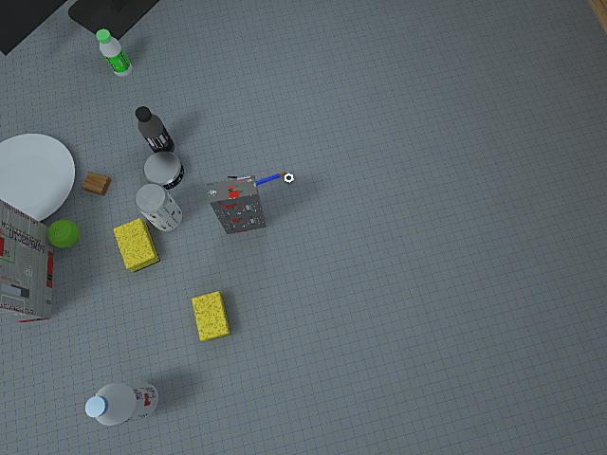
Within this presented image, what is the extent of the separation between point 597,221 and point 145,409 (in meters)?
1.02

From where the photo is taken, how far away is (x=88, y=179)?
1.02 m

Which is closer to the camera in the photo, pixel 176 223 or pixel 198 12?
pixel 176 223

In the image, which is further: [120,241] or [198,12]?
[198,12]

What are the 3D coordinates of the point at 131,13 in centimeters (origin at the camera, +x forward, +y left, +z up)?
(117.3, 44.6, 55.4)

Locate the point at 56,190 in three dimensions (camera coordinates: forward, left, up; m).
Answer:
(1.023, 0.558, 0.085)

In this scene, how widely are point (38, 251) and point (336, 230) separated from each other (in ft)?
2.03

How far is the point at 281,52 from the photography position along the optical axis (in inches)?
45.16

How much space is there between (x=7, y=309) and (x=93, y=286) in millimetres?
178

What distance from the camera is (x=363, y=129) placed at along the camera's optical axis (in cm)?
107.8

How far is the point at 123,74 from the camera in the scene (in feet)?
3.67

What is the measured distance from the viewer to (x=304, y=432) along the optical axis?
0.87 meters

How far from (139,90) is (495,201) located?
88.4cm

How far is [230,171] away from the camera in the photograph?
1045 millimetres

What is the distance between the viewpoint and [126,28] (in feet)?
3.80

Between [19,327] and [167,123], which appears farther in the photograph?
[167,123]

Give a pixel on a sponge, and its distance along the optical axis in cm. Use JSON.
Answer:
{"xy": [137, 245], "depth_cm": 94.8}

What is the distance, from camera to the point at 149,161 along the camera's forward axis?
1.01 m
